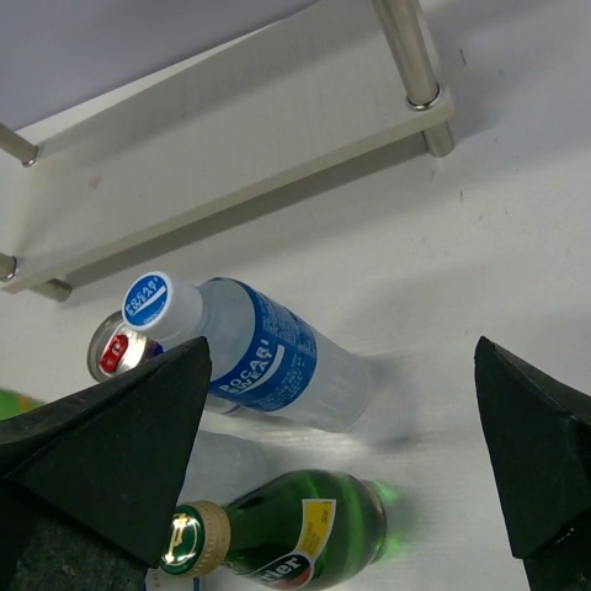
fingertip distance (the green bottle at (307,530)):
5 in
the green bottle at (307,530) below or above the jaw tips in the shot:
below
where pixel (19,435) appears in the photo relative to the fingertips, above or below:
below
